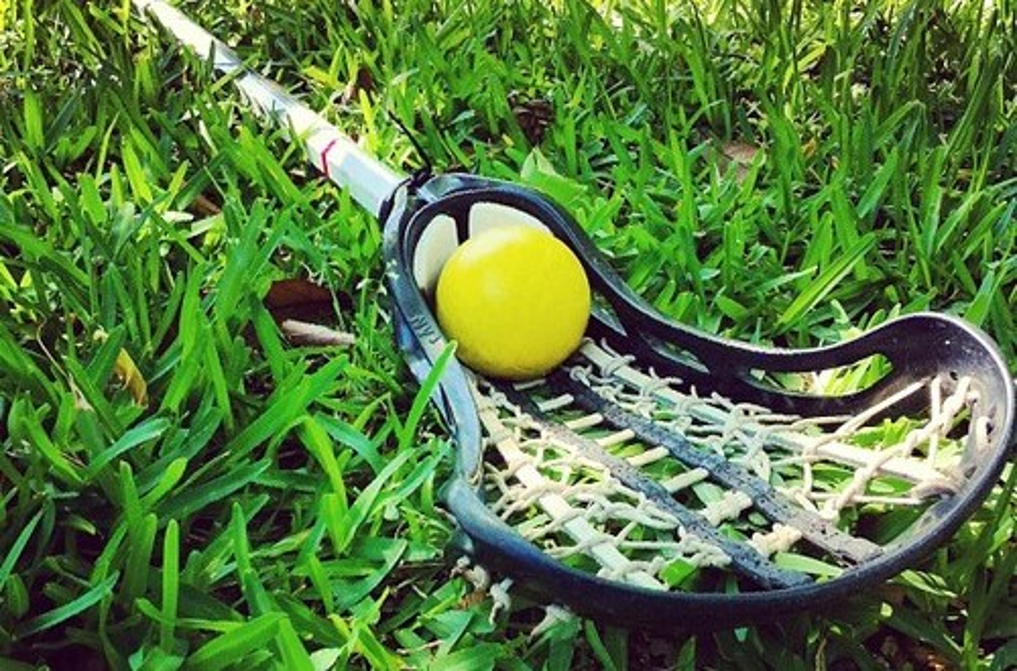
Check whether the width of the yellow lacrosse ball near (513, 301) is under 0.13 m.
Yes
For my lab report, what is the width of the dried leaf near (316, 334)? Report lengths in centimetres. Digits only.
1.0
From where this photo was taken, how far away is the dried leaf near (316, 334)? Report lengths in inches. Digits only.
35.5
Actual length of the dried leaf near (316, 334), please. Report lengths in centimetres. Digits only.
3.4
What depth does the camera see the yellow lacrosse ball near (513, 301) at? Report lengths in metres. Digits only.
0.843
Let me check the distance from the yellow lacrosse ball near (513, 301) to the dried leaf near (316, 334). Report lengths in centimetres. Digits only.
10.4
